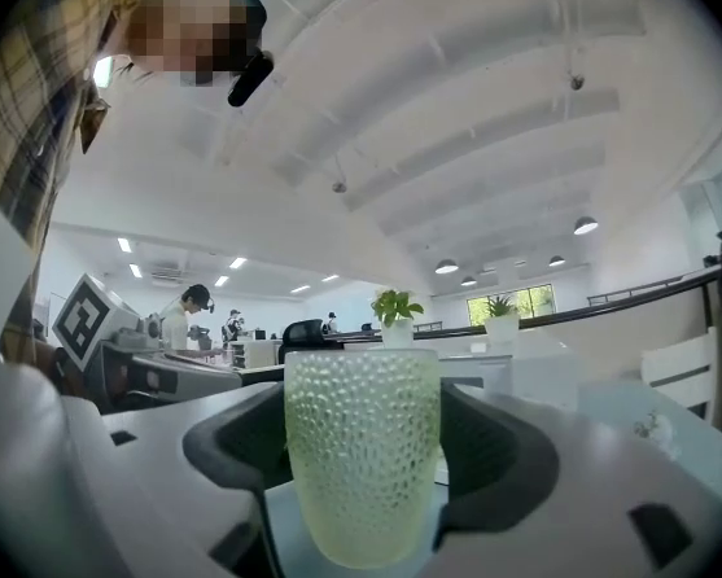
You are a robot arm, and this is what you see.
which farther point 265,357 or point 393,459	point 265,357
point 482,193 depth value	3.41 m
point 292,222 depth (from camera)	3.13 m
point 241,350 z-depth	1.51 m
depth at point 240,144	2.00 m
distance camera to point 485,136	2.30 m
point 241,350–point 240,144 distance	2.56 m
